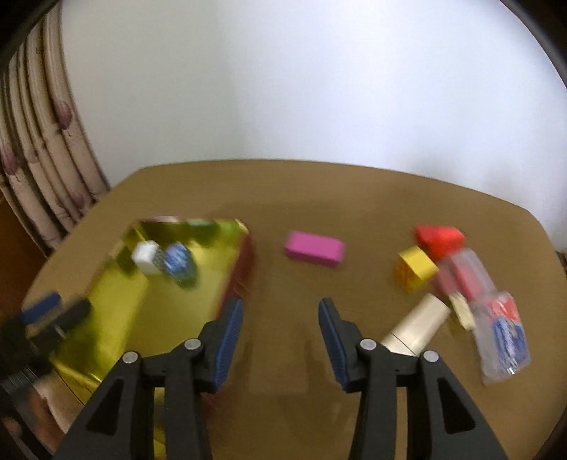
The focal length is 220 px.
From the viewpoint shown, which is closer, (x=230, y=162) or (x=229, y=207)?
(x=229, y=207)

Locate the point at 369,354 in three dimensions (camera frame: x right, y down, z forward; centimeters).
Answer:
(3.3, 4.3, 7.1)

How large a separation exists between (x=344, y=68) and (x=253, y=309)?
16.50 inches

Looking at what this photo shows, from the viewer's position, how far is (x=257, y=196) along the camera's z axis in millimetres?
363

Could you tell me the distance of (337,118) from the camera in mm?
372

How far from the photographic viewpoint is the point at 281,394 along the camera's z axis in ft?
0.517

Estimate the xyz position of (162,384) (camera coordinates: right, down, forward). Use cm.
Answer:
(-4.7, 5.6, 6.4)

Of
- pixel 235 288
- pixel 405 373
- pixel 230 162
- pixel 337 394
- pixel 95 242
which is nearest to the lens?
pixel 405 373

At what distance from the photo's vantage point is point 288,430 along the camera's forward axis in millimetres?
133

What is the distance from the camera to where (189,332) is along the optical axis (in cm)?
20.4

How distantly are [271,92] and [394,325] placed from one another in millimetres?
442

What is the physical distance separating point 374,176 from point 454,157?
0.206 metres

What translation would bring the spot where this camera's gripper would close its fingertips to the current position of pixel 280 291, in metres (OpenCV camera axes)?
(-0.002, 0.017, 0.104)

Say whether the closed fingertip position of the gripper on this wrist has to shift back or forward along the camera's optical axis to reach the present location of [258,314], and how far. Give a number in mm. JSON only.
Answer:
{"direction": "forward", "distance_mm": 87}

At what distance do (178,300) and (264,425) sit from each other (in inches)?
6.58

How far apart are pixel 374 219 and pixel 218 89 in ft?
1.353

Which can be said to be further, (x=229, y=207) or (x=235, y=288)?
(x=229, y=207)

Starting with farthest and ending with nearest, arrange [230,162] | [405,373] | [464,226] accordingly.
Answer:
[230,162] > [464,226] > [405,373]

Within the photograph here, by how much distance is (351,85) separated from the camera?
316 mm

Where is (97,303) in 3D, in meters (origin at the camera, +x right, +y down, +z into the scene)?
(-0.230, 0.076, 0.194)

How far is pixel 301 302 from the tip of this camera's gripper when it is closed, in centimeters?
9.8

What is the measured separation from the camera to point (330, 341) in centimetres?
9.2

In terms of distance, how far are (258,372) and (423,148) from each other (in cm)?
47.5

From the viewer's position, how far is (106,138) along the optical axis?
0.545 m

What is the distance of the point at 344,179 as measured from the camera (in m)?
0.377

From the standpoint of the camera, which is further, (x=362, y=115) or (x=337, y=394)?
(x=362, y=115)

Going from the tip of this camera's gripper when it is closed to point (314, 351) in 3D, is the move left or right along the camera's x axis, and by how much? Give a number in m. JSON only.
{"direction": "right", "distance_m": 0.029}
